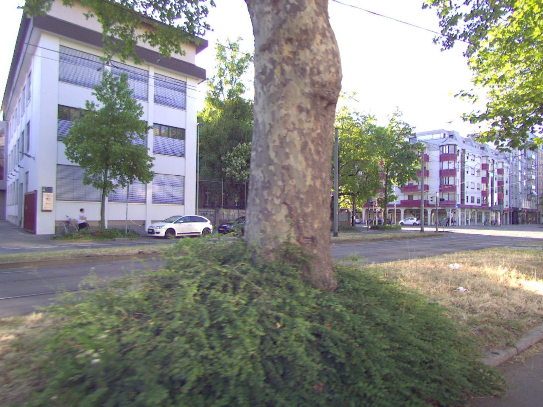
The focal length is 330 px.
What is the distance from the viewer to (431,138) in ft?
215

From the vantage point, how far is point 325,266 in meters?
9.62

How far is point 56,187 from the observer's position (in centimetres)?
2086

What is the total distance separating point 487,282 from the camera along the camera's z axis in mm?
6188

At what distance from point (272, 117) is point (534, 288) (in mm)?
5690

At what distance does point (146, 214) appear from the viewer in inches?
971

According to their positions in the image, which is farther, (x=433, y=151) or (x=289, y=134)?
(x=433, y=151)

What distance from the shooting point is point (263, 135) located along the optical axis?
3.21 metres

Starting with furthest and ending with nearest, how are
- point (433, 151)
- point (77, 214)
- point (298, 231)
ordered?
point (433, 151) → point (77, 214) → point (298, 231)

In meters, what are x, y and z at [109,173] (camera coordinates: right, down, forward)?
(-9.81, -1.72, 19.72)

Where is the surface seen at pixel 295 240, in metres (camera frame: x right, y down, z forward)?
(0.22, 0.33, 3.09)

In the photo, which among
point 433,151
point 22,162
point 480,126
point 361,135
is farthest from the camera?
point 433,151

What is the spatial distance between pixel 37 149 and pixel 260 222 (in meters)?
22.4

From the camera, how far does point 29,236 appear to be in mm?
17775

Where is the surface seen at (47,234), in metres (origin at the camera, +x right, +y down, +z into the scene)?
(-13.50, 1.77, 19.44)

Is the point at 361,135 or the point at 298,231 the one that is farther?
the point at 361,135

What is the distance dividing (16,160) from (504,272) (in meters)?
38.7

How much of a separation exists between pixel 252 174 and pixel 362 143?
2801 centimetres

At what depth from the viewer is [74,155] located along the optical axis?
19.2 meters

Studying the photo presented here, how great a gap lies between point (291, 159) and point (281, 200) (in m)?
0.38

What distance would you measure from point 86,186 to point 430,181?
60808 millimetres

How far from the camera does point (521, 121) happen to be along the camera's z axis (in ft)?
26.5
